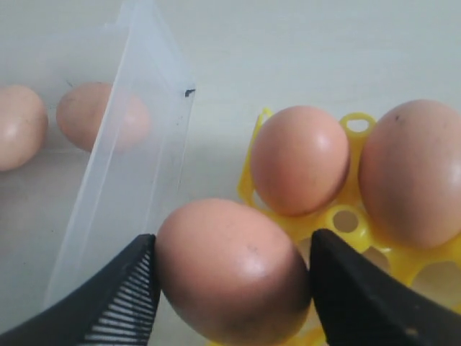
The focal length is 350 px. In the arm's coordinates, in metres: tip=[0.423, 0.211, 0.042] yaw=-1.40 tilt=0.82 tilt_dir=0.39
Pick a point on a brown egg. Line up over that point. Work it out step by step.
Brown egg: at (230, 277)
Going straight down, the gripper lands at: (233, 259)
Gap right in the picture ≈ 0.004 m
Gap up in the picture ≈ -0.009 m
Picture right, in the arm's axes = (cos(yaw), sin(yaw)) = (cos(-1.40), sin(-1.40)) = (0.170, -0.985)
Picture up, in the arm's axes = (-sin(yaw), cos(yaw)) = (0.985, 0.170)
Move = gap right * picture right + gap up * picture up = 0.004 * (0.170, -0.985) + (-0.009) * (0.985, 0.170) = (-0.008, -0.005) m
Target = tip + move = (0.423, 0.211) + (-0.008, -0.005) = (0.415, 0.206) m
Distance to move = sqrt((-0.008)^2 + (-0.005)^2) = 0.009 m
Lined up before moving (within 0.02 m)? 0.009 < 0.02, so yes
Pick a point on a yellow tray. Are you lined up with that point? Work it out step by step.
Yellow tray: at (347, 220)
Going straight down, the gripper lands at: (233, 259)
Gap right in the picture ≈ 0.041 m
Gap up in the picture ≈ 0.017 m
Picture right, in the arm's axes = (cos(yaw), sin(yaw)) = (cos(-1.40), sin(-1.40)) = (0.170, -0.985)
Picture up, in the arm's axes = (-sin(yaw), cos(yaw)) = (0.985, 0.170)
Move = gap right * picture right + gap up * picture up = 0.041 * (0.170, -0.985) + 0.017 * (0.985, 0.170) = (0.024, -0.037) m
Target = tip + move = (0.423, 0.211) + (0.024, -0.037) = (0.447, 0.174) m
Distance to move = sqrt(0.024^2 + (-0.037)^2) = 0.044 m
Lined up (within 0.02 m)? 0.044 >= 0.02, so no
